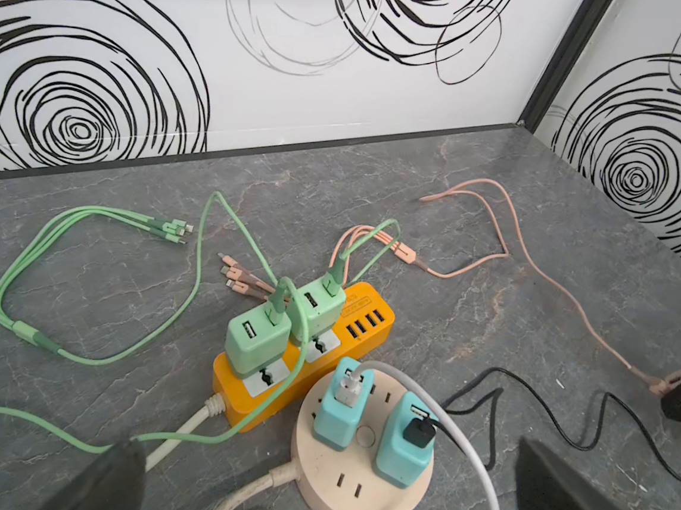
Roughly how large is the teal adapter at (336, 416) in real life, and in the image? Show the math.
Actual size ≈ 5.1 cm
Opposite edges: (325, 444), (355, 374)
Apparent size = √((355 - 325)² + (444 - 374)²) = 76 px
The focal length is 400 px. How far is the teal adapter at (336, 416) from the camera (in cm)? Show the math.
Depth = focal length · actual size / apparent size = 400 · 5.1 / 76 = 26.8 cm
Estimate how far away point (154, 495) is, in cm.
26.2
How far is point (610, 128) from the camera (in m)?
0.678
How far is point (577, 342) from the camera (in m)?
0.419
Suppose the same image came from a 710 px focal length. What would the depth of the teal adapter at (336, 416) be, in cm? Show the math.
Depth = focal length · actual size / apparent size = 710 · 5.1 / 76 = 47.6 cm
